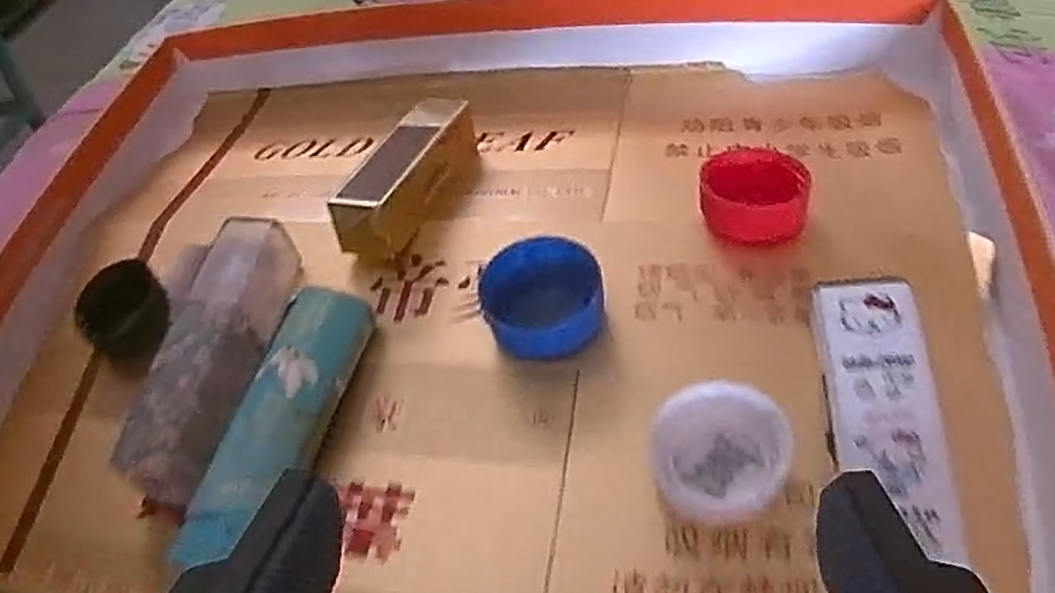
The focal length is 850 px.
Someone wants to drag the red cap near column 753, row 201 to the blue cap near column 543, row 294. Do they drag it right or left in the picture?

Left.

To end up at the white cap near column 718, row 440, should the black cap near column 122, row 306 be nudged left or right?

Right.

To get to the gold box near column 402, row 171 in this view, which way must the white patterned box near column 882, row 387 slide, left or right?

Left.

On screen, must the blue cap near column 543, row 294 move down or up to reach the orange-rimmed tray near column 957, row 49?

Up.

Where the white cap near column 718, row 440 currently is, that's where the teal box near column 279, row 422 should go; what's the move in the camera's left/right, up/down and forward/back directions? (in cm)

10.1 cm to the right, then 0.0 cm down, then 1.2 cm back.

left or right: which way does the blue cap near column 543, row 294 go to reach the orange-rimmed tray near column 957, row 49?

Right.

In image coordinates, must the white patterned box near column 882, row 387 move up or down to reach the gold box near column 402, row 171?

Up.

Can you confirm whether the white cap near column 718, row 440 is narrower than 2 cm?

No.

